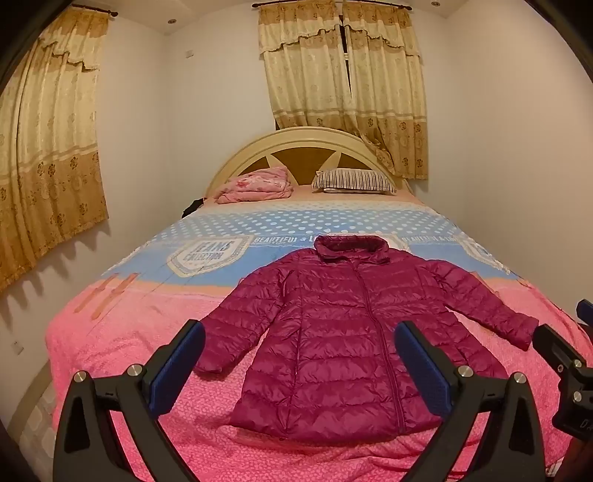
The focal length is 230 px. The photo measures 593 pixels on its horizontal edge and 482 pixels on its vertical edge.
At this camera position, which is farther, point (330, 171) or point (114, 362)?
point (330, 171)

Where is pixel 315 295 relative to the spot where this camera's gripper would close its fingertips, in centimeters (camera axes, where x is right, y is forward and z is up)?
(4.3, 37.9, -5.7)

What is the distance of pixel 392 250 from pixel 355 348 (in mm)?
426

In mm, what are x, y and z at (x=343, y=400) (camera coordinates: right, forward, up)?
(68, 279, -210)

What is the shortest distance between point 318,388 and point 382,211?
1.053 m

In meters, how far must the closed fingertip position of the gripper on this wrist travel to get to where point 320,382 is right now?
0.249

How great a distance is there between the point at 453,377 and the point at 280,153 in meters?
1.992

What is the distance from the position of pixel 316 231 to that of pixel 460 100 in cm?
195.9

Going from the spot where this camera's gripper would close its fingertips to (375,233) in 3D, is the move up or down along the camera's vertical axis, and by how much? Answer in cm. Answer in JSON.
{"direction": "up", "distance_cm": 12.1}

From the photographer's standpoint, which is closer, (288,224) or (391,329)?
(391,329)

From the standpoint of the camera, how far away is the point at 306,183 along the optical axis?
1.915 meters

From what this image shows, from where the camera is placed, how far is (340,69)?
4.666 feet

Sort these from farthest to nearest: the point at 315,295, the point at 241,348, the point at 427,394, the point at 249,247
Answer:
the point at 249,247
the point at 315,295
the point at 241,348
the point at 427,394

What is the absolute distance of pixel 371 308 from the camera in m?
0.477

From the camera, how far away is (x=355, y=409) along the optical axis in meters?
0.260

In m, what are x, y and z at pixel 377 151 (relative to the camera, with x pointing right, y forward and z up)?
(0.683, 1.723, 0.871)

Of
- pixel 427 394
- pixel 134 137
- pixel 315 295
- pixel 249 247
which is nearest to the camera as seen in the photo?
pixel 427 394

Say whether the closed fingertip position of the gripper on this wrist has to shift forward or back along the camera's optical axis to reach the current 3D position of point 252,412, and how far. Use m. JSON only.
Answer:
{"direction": "forward", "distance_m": 0.132}

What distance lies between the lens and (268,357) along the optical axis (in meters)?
0.360

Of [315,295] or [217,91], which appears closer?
[315,295]

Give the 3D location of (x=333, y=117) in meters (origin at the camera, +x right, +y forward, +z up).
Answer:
(0.309, 1.657, 1.139)

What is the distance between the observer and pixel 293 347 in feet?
1.265

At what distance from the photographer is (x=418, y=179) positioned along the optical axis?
180.8 cm

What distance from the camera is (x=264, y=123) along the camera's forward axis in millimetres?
1761

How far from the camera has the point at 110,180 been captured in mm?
1283

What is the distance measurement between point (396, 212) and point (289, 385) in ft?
3.615

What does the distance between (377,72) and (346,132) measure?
659mm
